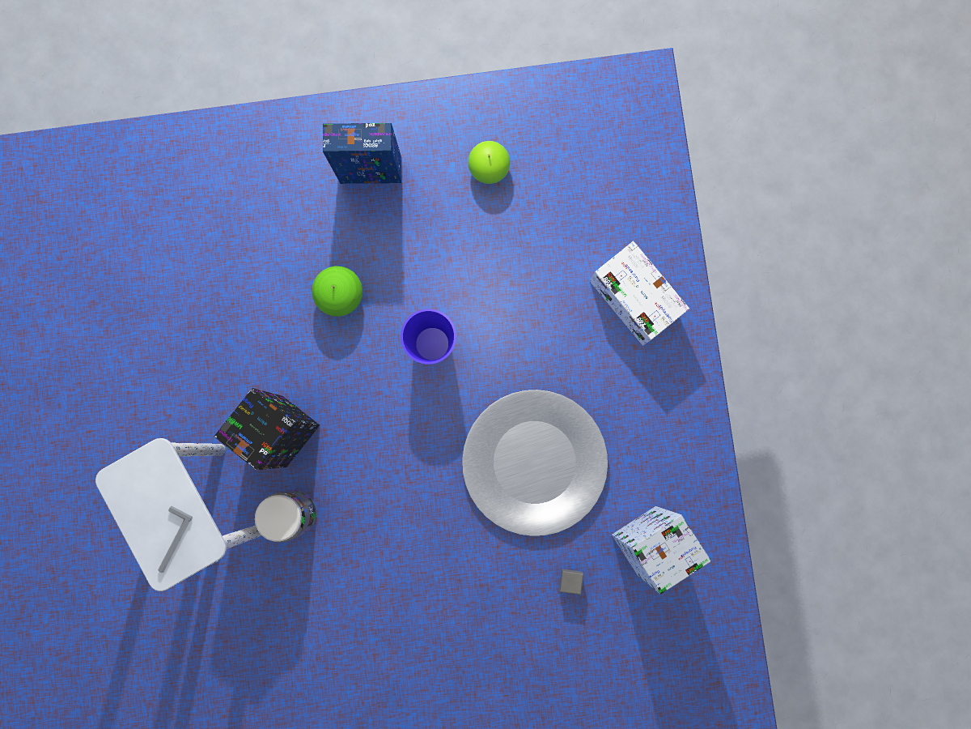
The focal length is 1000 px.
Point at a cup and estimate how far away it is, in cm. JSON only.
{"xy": [428, 336], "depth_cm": 147.5}
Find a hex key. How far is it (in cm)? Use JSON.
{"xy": [177, 536], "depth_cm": 119.4}
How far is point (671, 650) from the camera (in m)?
1.440
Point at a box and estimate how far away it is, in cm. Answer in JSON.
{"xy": [266, 430], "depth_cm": 127.1}
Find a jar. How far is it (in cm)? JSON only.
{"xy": [285, 515], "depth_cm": 134.0}
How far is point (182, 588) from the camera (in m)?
1.448
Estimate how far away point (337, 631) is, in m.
1.443
